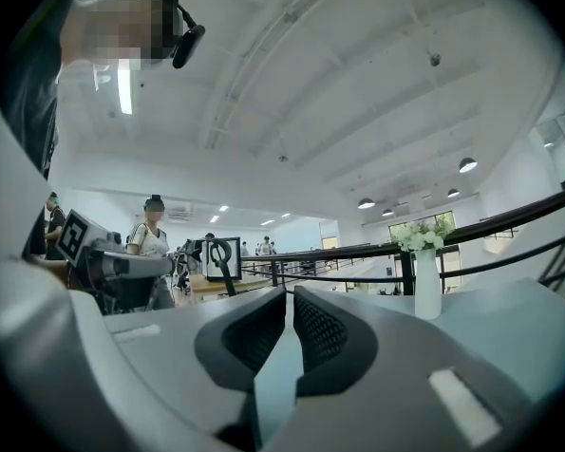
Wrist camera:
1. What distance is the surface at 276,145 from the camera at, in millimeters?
Approximately 3322mm.
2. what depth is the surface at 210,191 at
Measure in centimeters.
293.8cm from the camera.
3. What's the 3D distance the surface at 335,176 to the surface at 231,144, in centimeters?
I'd say 359.6cm.
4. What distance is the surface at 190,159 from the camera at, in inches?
Close to 105.8in.
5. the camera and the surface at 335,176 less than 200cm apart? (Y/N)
N
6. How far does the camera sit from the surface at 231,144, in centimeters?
I'd say 305.9cm.
